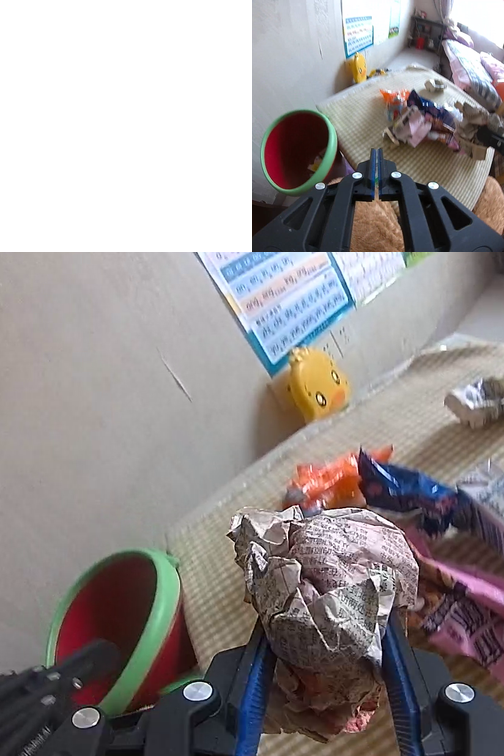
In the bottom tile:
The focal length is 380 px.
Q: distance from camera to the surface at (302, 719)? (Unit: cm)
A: 10.6cm.
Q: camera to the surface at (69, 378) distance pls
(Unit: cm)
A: 57.2cm.
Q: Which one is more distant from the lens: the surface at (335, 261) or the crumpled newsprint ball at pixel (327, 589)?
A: The surface at (335, 261).
